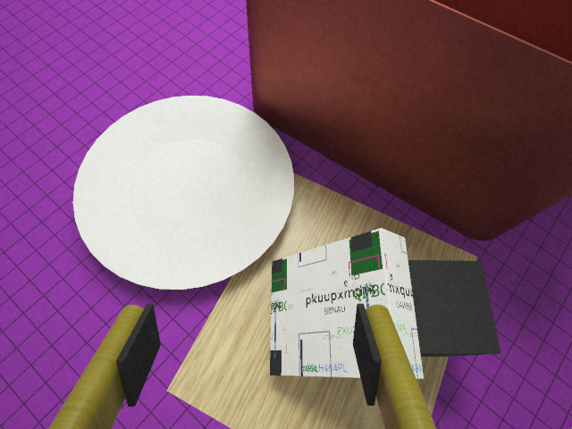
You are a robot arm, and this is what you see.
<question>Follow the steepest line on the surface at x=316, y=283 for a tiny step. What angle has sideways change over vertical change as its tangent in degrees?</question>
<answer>40</answer>
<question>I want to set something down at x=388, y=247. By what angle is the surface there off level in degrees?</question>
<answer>40</answer>
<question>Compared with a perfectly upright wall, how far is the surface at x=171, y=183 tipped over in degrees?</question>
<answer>90</answer>
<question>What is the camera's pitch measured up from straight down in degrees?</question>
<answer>23</answer>
